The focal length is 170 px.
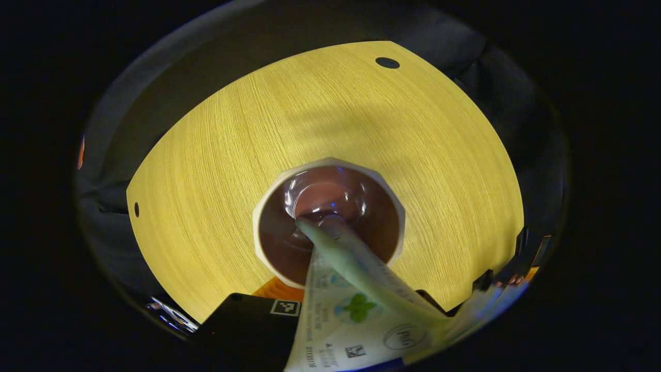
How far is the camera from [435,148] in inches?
10.70

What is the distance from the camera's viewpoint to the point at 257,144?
281mm

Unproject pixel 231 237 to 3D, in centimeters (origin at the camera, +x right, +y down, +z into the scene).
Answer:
(-18.7, 10.4, 26.3)

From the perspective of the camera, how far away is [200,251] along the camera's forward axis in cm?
26.0

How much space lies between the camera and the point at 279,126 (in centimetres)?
28.2

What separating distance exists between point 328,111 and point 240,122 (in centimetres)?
18.5

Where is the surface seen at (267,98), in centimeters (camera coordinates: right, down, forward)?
(-13.2, -22.3, 28.6)

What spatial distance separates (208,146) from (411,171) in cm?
42.3

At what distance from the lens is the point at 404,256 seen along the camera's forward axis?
0.838 feet

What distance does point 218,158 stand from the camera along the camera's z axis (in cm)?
28.1

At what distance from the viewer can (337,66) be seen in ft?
0.948

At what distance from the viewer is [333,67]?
28.9cm

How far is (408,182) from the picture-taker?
0.880 ft

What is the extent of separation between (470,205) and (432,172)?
0.438 ft

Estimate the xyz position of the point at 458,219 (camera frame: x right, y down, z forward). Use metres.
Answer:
(0.264, 0.069, 0.255)

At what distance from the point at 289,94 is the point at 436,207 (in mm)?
389

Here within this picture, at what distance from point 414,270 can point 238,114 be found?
1.692 ft

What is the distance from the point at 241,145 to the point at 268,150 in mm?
65
